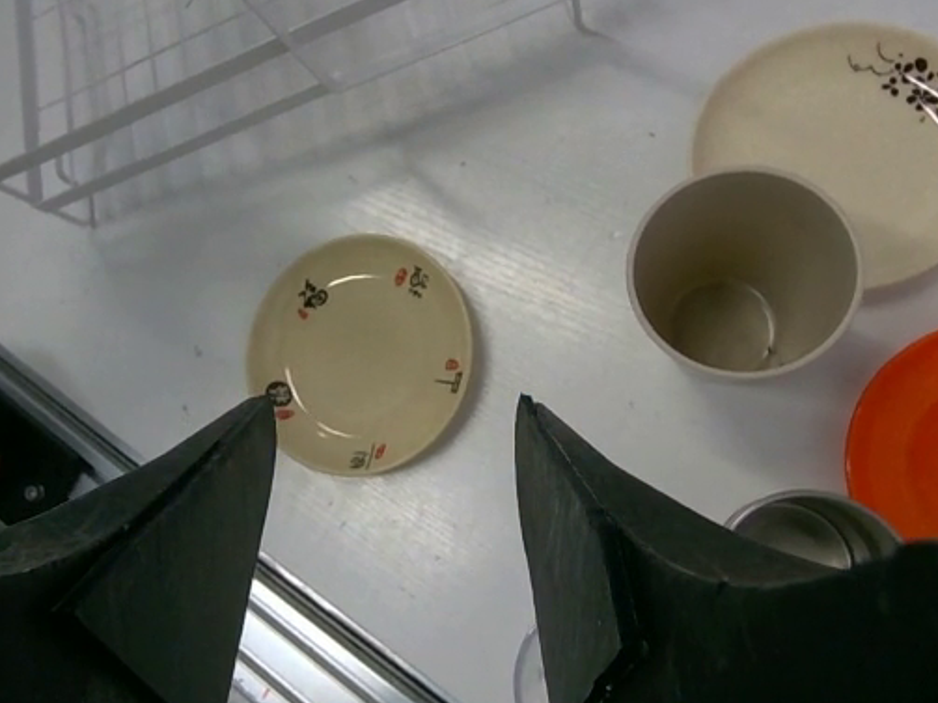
Q1. From the tips of the fingers, how far forward along the approach axis is the orange plate near (922, 441)?
A1. 107 millimetres

Q2. Give me the side offset to the tall beige cup near (744, 267), measured from the fingertips.
A2. right by 176 millimetres

Q3. Is the orange plate near (922, 441) left or right of the gripper, and by how much?
A3. right by 254 millimetres

Q4. find the forward offset of the tall beige cup near (744, 267) from the fingertips along the gripper's pointing direction
A4. 190 millimetres

